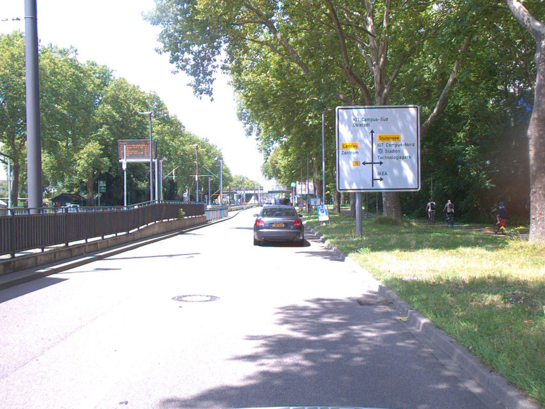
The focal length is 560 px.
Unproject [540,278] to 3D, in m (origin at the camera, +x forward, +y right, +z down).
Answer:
(9.08, 4.43, 1.17)

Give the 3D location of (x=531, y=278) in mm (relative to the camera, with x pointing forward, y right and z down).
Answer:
(9118, 4301, 1167)

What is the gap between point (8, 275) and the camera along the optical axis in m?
10.8

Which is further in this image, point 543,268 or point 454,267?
point 454,267

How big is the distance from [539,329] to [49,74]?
200 ft

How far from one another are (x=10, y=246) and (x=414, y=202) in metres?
56.8

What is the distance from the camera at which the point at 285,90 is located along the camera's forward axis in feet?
109

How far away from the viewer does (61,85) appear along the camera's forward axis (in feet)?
199

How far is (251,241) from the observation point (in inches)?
899

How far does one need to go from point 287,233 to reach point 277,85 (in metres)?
18.0

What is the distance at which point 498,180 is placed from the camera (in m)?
42.9

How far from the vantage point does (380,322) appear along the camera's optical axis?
732 centimetres

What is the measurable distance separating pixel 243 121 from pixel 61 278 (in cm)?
6553

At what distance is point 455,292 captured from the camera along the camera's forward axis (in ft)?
26.8

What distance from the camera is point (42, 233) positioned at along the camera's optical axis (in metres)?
12.7

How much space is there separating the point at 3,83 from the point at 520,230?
154 feet

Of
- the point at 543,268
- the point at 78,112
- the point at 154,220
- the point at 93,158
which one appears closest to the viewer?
the point at 543,268

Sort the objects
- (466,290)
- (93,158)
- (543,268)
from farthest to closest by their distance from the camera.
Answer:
(93,158), (543,268), (466,290)

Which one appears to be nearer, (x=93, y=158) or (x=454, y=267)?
(x=454, y=267)

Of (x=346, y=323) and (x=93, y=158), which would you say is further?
(x=93, y=158)

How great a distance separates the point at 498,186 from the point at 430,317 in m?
39.7

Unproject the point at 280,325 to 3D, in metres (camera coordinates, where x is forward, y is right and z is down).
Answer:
(7.32, 0.10, 1.51)

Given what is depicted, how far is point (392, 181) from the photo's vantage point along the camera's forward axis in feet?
71.3
